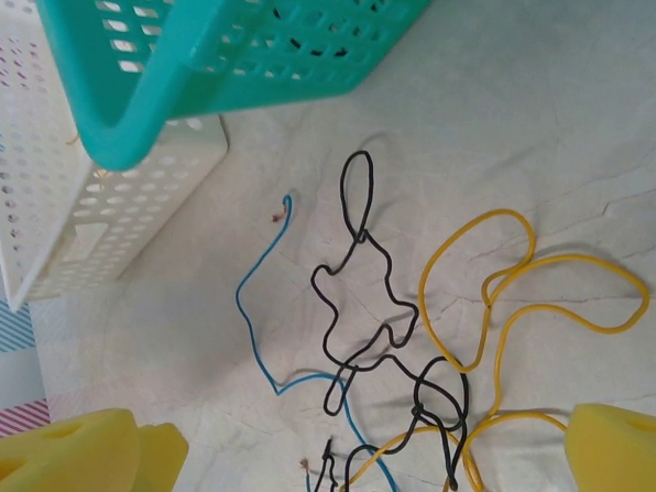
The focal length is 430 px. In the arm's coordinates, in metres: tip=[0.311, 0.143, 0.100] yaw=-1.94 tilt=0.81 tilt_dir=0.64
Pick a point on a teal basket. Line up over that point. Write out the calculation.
Teal basket: at (115, 72)
Spot straight below the gripper: (511, 348)
Gap right in the picture ≈ -0.102 m
Gap up in the picture ≈ 0.100 m
Picture right, in the arm's axes = (cos(yaw), sin(yaw)) = (cos(-1.94), sin(-1.94)) = (-0.361, -0.933)
Picture up, in the arm's axes = (-sin(yaw), cos(yaw)) = (0.933, -0.361)
Move = gap right * picture right + gap up * picture up = -0.102 * (-0.361, -0.933) + 0.100 * (0.933, -0.361) = (0.130, 0.059) m
New position = tip + move = (0.311, 0.143) + (0.130, 0.059) = (0.441, 0.202) m
Distance to move = sqrt(0.130^2 + 0.059^2) = 0.143 m
Already lined up (within 0.02 m)? 0.143 >= 0.02, so no
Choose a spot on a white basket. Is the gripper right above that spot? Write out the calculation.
White basket: at (76, 220)
Spot straight below the gripper: (511, 348)
Gap right in the picture ≈ -0.225 m
Gap up in the picture ≈ 0.053 m
Picture right, in the arm's axes = (cos(yaw), sin(yaw)) = (cos(-1.94), sin(-1.94)) = (-0.361, -0.933)
Picture up, in the arm's axes = (-sin(yaw), cos(yaw)) = (0.933, -0.361)
Move = gap right * picture right + gap up * picture up = -0.225 * (-0.361, -0.933) + 0.053 * (0.933, -0.361) = (0.131, 0.191) m
New position = tip + move = (0.311, 0.143) + (0.131, 0.191) = (0.442, 0.334) m
Distance to move = sqrt(0.131^2 + 0.191^2) = 0.232 m
Lined up (within 0.02 m)? 0.232 >= 0.02, so no
